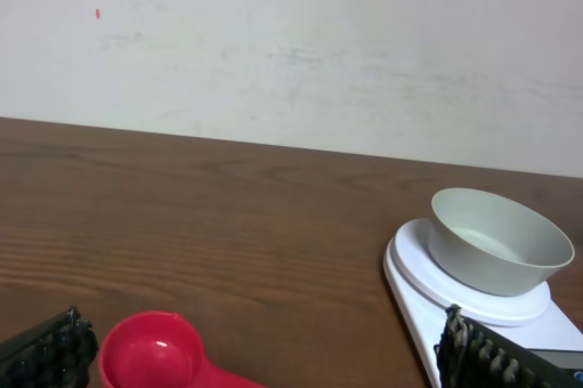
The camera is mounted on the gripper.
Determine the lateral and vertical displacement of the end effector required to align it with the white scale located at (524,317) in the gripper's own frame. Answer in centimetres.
It's 21.7 cm to the right and 15.2 cm down in the gripper's frame.

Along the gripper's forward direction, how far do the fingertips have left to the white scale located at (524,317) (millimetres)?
Still 168 mm.

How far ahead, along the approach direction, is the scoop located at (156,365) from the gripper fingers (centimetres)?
Around 10.1 cm to go.

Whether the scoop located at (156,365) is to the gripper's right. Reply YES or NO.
NO

